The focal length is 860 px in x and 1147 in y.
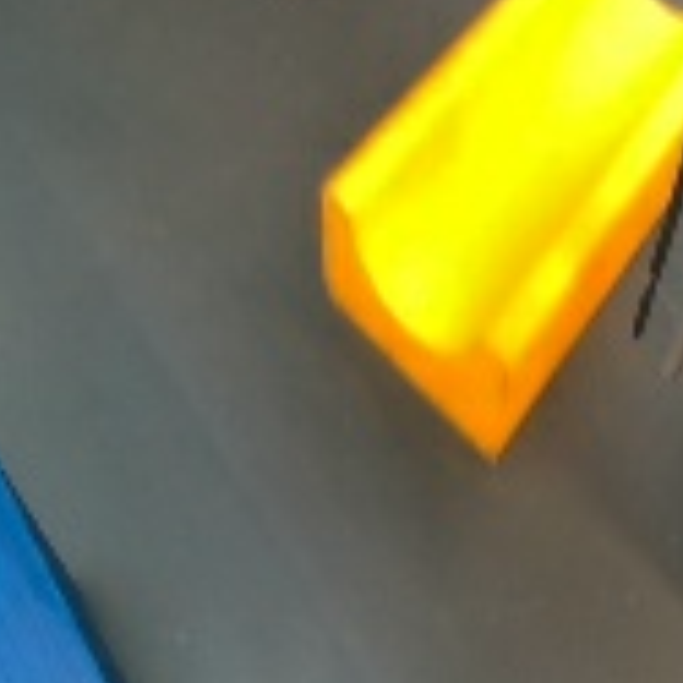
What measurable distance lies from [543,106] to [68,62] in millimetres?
122

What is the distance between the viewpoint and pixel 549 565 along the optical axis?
0.165 m

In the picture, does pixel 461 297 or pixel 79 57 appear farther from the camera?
pixel 79 57

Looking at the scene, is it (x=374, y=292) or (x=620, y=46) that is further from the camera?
(x=620, y=46)

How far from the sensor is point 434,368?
173 mm

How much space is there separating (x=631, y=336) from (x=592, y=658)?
2.19 inches

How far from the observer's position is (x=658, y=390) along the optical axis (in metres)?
0.180

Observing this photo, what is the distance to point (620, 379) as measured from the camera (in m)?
0.181

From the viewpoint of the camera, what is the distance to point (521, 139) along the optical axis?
188mm

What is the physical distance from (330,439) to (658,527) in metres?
0.067

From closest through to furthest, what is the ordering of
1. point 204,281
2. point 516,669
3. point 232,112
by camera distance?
point 516,669 → point 204,281 → point 232,112

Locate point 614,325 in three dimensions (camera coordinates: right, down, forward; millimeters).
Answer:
(61, -3, 187)

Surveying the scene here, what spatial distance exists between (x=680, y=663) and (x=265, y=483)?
0.084 m

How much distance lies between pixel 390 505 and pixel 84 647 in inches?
2.88

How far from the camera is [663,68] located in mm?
194

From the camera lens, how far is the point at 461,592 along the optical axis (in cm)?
16.4

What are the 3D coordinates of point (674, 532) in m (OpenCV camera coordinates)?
(0.067, 0.029, 0.167)

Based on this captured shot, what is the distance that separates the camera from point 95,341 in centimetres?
19.0

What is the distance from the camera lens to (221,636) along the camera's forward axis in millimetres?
163

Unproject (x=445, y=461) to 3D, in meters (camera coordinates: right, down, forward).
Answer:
(0.022, 0.018, 0.175)

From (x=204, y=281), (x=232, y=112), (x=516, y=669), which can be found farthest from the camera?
(x=232, y=112)

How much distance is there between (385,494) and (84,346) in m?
0.070

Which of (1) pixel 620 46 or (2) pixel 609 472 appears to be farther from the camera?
(1) pixel 620 46
